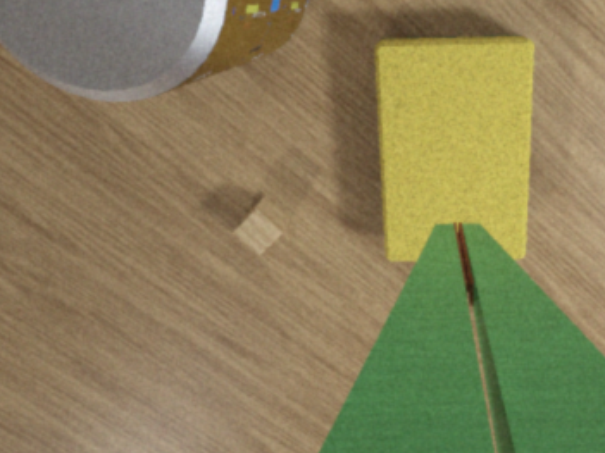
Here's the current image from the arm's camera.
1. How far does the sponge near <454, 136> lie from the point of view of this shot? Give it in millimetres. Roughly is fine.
228
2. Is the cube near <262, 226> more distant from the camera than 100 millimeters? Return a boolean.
True
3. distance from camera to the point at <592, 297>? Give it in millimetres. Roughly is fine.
271
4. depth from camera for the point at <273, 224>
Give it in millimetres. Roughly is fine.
276
